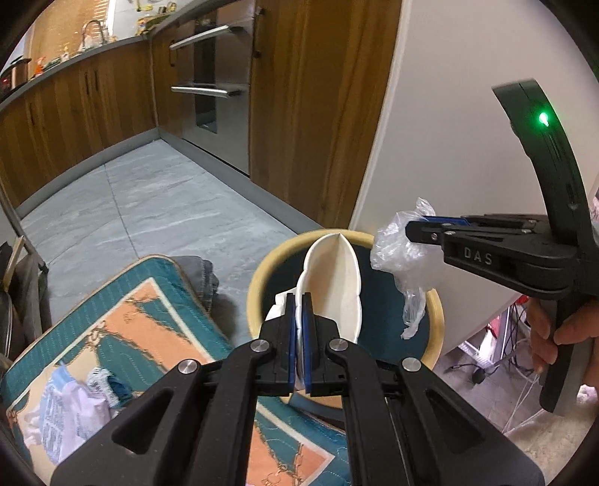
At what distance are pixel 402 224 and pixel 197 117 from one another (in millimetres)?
939

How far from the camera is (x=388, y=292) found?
0.368m

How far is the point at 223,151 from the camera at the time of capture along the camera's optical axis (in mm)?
778

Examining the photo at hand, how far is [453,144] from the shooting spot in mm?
209

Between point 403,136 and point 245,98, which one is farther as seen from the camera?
point 245,98

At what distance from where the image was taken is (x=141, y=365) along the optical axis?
8.12 inches

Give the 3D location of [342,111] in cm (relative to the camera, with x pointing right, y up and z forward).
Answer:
(9.1, 26.7, 39.7)

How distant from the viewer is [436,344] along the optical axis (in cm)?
23.0

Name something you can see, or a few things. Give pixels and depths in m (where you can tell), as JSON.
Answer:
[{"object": "squashed white paper cup", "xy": [337, 284], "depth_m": 0.142}, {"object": "crumpled clear plastic bag", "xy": [400, 254]}, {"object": "round bin", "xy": [258, 276], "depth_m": 0.283}, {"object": "oven", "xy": [209, 82], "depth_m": 0.617}]

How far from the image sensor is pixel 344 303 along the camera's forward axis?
135 millimetres

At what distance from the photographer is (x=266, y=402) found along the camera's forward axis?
0.202 meters

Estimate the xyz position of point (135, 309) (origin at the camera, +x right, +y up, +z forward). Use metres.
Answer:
(-0.223, -0.088, 0.253)

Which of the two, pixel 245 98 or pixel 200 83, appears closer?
pixel 245 98

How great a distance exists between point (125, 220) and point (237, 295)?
0.571m

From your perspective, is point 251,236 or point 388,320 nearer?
point 388,320

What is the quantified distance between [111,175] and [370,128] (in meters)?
1.306

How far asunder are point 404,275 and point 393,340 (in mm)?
227

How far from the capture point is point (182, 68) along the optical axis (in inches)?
26.99
